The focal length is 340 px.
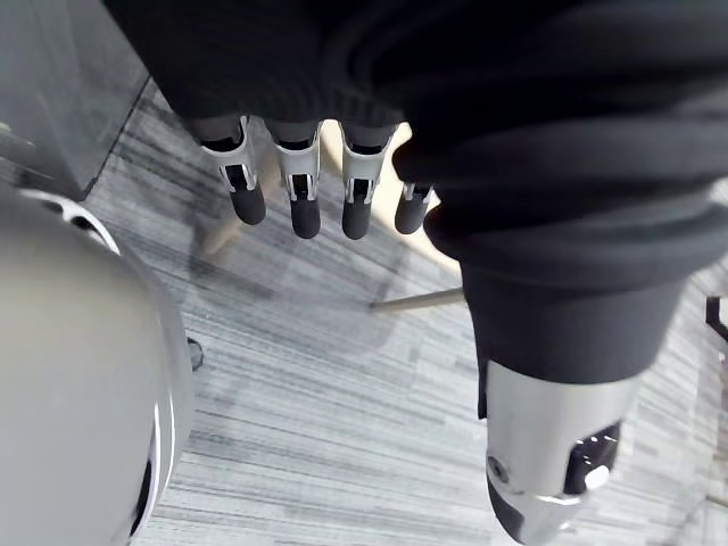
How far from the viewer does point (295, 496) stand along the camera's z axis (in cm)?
60.3

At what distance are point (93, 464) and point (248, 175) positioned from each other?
0.131 m

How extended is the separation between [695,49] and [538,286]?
36 mm

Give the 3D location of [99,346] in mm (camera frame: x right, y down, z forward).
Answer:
(-108, 24, 136)

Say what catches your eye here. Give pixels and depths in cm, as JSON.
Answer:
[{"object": "washing machine", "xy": [80, 375], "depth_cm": 12.7}]

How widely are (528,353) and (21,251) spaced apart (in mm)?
167

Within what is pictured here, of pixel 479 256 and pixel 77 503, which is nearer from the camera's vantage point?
pixel 479 256

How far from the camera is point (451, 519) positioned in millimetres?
766

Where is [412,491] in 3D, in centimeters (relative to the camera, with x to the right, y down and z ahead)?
(8.3, 43.4, 72.4)

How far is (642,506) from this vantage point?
1100 millimetres

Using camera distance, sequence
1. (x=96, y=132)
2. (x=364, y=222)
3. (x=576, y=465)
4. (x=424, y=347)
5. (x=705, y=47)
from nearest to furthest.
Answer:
(x=705, y=47)
(x=576, y=465)
(x=364, y=222)
(x=96, y=132)
(x=424, y=347)

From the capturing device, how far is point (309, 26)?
0.197ft

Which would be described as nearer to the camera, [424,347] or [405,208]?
[405,208]

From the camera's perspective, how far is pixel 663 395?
123.0 centimetres

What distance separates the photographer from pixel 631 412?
1.120 metres

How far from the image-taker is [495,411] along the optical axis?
0.093 metres

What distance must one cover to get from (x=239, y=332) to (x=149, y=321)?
42.8 centimetres

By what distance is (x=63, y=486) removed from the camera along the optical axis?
0.385 feet
